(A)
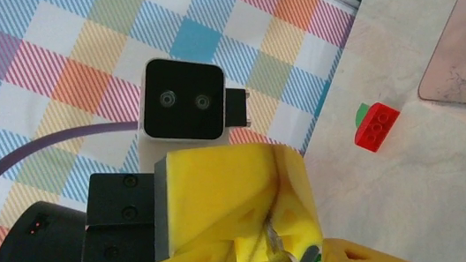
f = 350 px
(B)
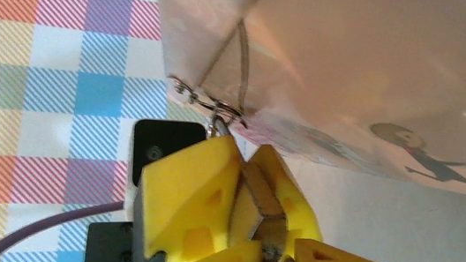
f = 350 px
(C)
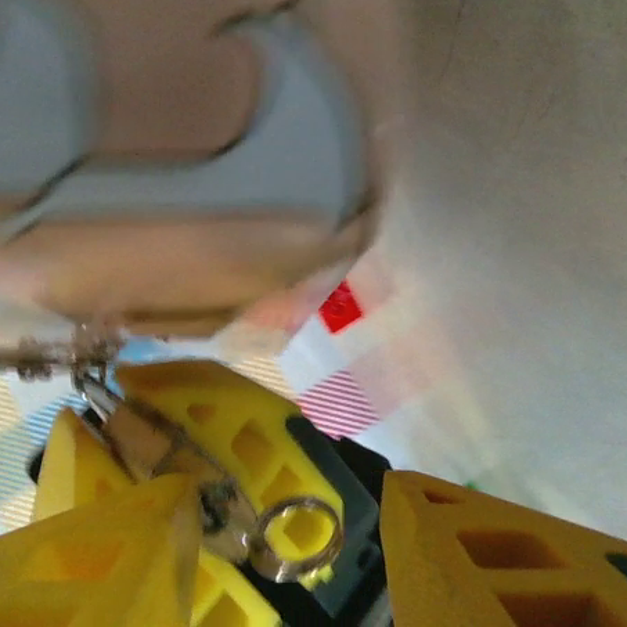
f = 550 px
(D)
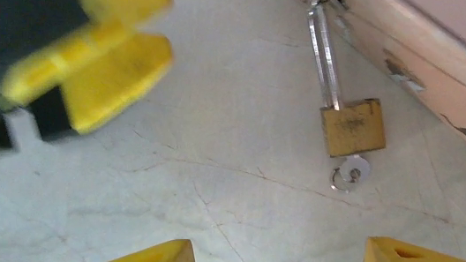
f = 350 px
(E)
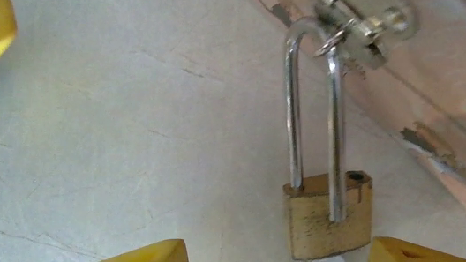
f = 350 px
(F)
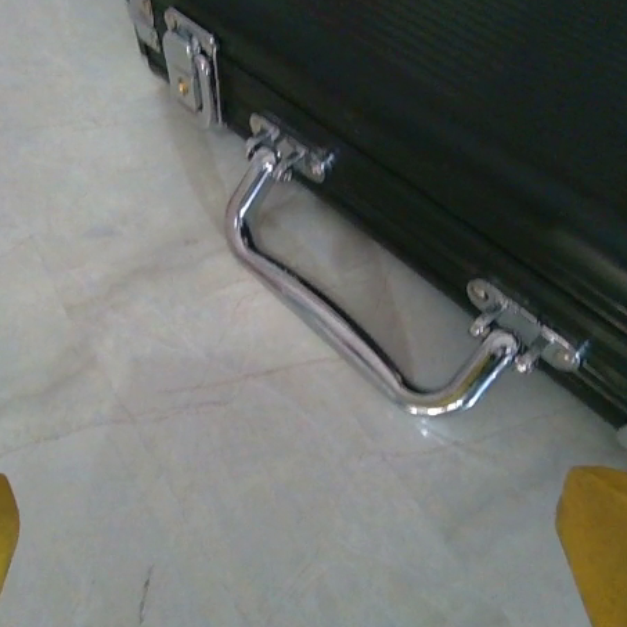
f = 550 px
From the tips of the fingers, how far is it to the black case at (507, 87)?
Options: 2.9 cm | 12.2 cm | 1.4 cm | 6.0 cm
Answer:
12.2 cm
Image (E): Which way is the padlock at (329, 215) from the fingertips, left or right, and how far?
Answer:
1.7 cm to the right
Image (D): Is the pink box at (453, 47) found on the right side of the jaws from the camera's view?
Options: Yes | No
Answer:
Yes
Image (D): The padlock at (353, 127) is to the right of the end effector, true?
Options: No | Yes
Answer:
Yes
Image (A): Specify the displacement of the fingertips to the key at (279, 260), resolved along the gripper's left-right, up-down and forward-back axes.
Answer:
0.0 cm to the right, then 0.3 cm down, then 0.2 cm forward
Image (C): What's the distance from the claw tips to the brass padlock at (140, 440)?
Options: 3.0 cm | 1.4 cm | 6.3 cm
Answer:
3.0 cm
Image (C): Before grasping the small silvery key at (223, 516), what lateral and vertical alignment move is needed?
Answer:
1.2 cm to the left, then 0.7 cm down
